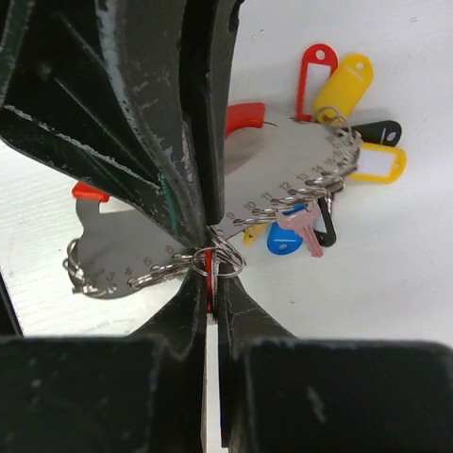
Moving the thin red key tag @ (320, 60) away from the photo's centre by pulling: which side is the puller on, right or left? right
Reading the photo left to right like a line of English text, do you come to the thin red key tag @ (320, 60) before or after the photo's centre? after
